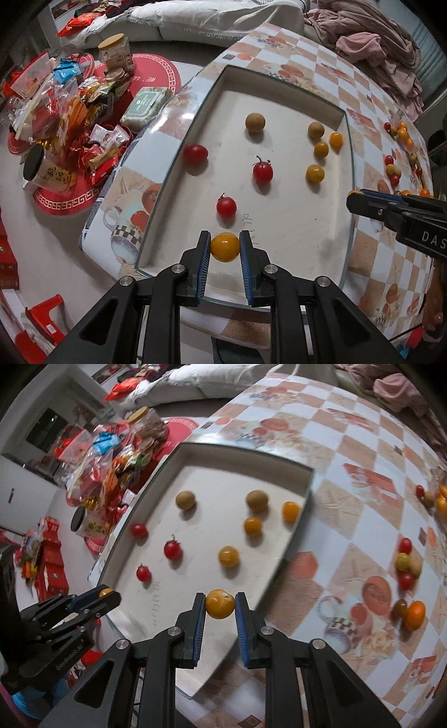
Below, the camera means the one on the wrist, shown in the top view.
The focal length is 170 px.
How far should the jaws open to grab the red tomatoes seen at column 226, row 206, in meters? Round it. Approximately 0.02 meters
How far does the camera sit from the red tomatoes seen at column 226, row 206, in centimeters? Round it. Approximately 17 centimeters
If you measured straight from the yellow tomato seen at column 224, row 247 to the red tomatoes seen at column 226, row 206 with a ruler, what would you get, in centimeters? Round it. Approximately 6 centimeters
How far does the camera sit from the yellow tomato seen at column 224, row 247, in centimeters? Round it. Approximately 11 centimeters
